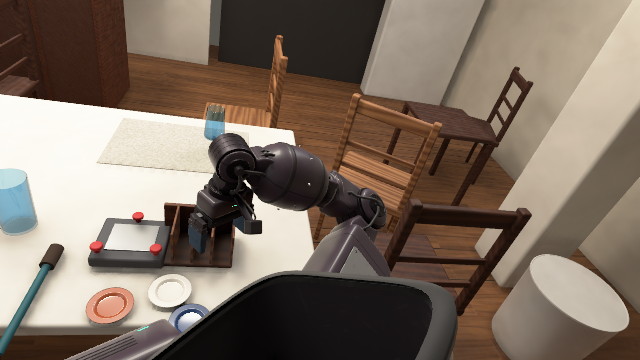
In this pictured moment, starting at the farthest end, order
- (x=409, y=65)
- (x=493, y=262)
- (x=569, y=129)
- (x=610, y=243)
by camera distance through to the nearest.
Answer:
(x=409, y=65) > (x=610, y=243) > (x=569, y=129) > (x=493, y=262)

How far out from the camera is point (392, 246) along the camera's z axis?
121.8cm

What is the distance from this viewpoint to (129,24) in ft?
12.68

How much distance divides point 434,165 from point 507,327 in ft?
5.18

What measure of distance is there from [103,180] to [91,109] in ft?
1.67

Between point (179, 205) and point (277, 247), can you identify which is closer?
point (179, 205)

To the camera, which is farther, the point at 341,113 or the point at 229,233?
the point at 341,113

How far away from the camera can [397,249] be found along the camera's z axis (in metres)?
1.22

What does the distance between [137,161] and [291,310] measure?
116.7 centimetres

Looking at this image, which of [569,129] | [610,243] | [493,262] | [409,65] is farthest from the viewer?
[409,65]

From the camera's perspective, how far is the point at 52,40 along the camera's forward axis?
2.47 meters

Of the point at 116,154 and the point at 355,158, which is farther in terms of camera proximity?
the point at 355,158

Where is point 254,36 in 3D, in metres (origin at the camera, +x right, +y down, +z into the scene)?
(-0.758, -1.662, 4.276)

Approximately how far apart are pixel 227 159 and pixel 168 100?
3.07 meters

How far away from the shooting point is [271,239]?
117.2cm

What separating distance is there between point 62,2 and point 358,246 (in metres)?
2.69

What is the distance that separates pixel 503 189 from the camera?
11.020ft

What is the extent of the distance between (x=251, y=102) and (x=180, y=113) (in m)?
0.74

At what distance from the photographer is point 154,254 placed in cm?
97.1

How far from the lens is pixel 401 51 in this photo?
4252mm

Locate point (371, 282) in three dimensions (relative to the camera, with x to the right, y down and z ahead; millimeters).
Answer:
(45, 89, 319)

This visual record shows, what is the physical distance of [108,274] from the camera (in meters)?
0.95

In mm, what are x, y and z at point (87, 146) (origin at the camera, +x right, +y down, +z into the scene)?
(-849, -122, 1349)
